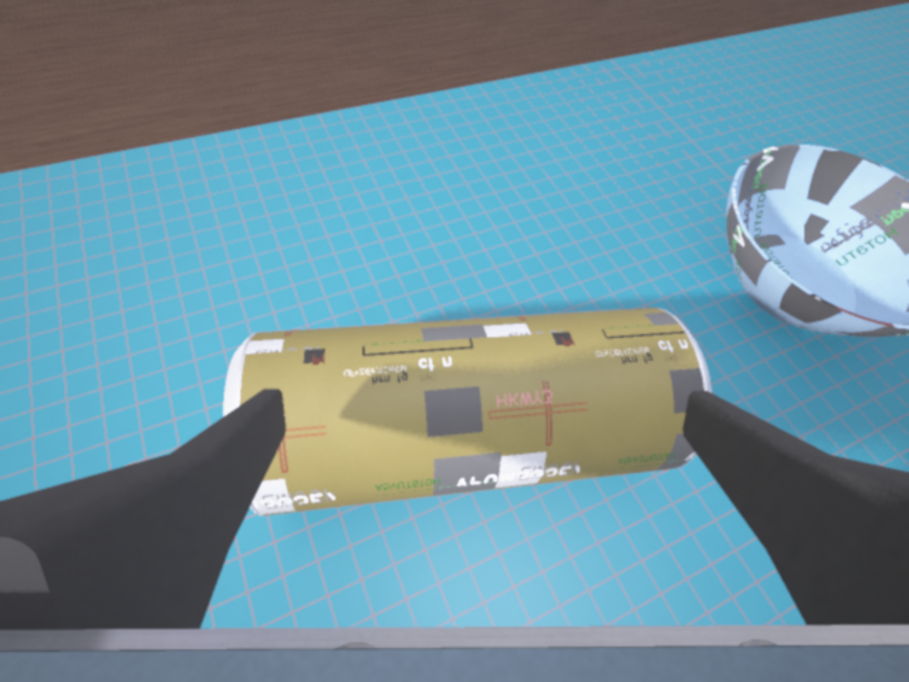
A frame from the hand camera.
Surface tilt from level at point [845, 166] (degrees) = 72
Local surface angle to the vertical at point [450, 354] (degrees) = 82
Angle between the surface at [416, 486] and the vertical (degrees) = 12
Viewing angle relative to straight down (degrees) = 31
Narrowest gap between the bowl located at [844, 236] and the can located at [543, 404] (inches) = 2.2
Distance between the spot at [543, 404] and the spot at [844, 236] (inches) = 8.0
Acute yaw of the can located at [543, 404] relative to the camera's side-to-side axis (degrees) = 8
